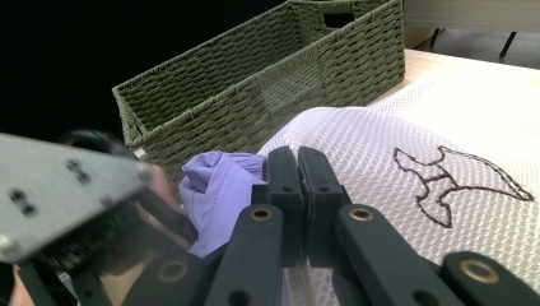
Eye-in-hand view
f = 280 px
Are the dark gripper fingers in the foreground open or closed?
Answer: The dark gripper fingers appear closed, with their tips together.
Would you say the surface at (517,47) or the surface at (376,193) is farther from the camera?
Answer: the surface at (517,47)
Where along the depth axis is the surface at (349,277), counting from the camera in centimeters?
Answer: 6.8 centimetres
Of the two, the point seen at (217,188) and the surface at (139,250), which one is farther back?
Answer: the surface at (139,250)
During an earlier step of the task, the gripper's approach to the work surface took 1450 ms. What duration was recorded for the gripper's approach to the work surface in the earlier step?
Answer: The recorded duration of the approach was 1450 ms.
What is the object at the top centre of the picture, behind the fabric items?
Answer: A green woven basket
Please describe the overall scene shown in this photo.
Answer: A robotic gripper is positioned over a light-coloured surface holding several items. A piece of purple fabric and a white textured mesh material with a dark outlined design lie near the gripper, and a woven container stands behind them. The background at the upper left is very dark.
